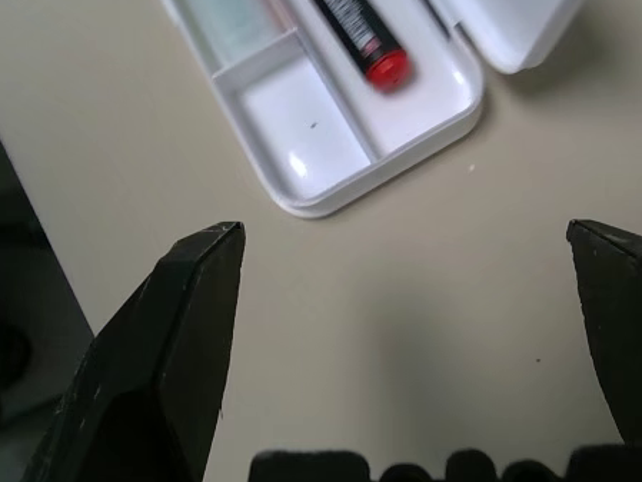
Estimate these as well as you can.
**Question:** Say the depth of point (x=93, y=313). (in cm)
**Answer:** From the viewpoint of this photo, point (x=93, y=313) is 21.7 centimetres away.

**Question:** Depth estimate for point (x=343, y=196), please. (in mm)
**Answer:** The z-distance from the camera to point (x=343, y=196) is 202 millimetres.

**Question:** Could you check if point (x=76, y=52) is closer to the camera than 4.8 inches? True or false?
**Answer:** false

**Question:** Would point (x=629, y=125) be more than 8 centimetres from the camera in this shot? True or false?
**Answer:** true

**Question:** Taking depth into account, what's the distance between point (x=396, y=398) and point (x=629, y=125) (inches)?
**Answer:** The distance separating point (x=396, y=398) and point (x=629, y=125) is roughly 4.9 inches.

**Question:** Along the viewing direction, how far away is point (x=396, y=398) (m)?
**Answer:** In camera coordinates, point (x=396, y=398) has a depth of 0.192 metres.

